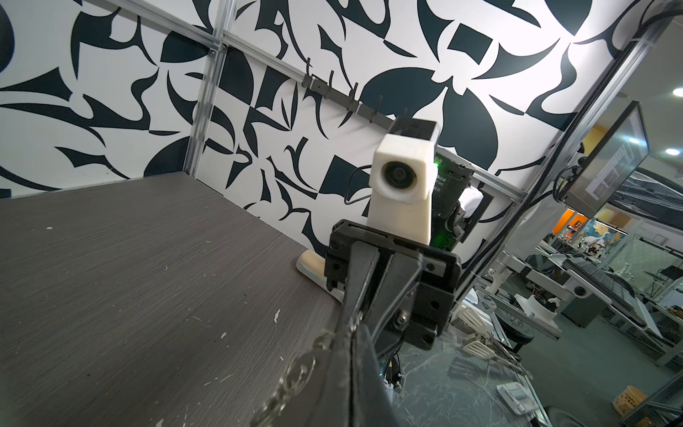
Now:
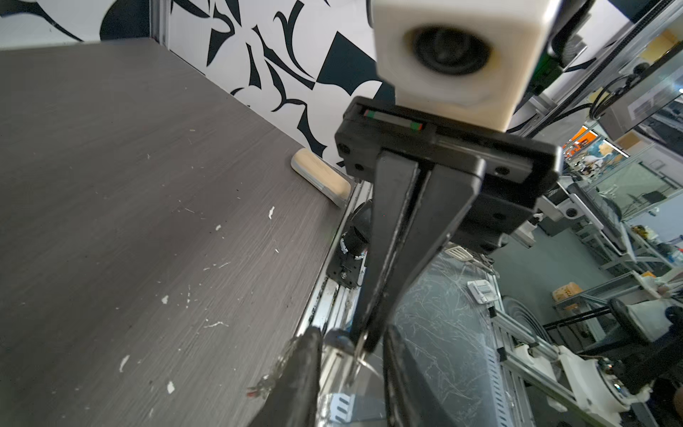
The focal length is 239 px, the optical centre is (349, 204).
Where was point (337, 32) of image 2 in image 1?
[335, 155]
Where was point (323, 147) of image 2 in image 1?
[325, 248]
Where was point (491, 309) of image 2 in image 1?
[533, 421]
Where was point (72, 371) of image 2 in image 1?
out of view
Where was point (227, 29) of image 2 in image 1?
[246, 160]
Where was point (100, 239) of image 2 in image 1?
[106, 355]
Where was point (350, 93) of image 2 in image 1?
[347, 199]
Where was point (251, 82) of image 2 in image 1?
[262, 198]
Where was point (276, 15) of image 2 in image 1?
[286, 148]
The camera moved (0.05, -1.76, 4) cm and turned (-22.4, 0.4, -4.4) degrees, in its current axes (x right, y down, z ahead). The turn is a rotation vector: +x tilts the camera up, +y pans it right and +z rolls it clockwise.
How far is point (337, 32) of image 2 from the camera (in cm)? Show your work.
Same point in image 1: (335, 155)
Lens distortion: small, but non-square pixels can throw off triangulation
Depth: about 61.9 cm
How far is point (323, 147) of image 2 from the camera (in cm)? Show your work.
Same point in image 1: (325, 248)
Lens distortion: small
Corrected for the turn = (325, 248) rotated by (22.4, -0.4, 4.4) degrees = (323, 151)
Parallax in y = 151 - 147 = 4 px, too small to triangulate
Depth: about 81.0 cm
